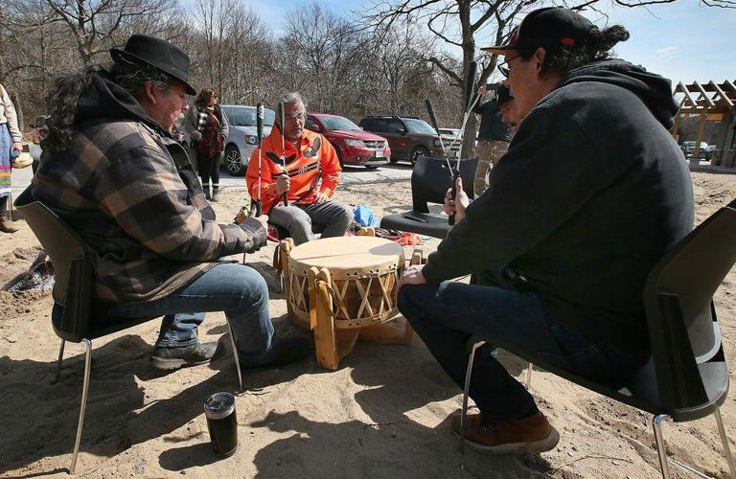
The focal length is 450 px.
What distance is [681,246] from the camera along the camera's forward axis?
115 cm

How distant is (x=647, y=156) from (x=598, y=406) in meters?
1.37

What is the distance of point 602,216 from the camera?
1333mm

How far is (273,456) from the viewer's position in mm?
1786

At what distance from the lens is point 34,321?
9.68 ft

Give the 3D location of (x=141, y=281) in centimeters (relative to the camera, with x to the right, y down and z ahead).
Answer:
(-90, 17, 179)

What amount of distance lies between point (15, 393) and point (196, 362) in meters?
0.84

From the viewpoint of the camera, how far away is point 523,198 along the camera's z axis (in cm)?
139

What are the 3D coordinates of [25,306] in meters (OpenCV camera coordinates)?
(-2.38, 0.46, 3.12)

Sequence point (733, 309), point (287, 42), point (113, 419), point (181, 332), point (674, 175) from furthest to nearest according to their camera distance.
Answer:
point (287, 42), point (733, 309), point (181, 332), point (113, 419), point (674, 175)

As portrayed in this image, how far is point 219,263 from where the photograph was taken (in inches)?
80.8

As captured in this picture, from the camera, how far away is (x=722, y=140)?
15.4 meters

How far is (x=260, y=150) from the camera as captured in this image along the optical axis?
3268 millimetres

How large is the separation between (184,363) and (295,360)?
59cm

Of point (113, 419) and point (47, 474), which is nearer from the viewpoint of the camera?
point (47, 474)

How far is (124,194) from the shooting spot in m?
1.66

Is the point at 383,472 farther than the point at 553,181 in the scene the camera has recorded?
Yes

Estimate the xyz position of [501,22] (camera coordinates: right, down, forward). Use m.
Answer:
(2.73, -4.43, 9.18)

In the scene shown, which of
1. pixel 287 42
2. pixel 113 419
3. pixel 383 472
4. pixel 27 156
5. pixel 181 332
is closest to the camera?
pixel 383 472

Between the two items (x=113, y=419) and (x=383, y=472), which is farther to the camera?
(x=113, y=419)

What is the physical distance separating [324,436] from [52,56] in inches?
931

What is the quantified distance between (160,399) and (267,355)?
54 centimetres

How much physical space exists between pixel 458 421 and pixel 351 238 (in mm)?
1296
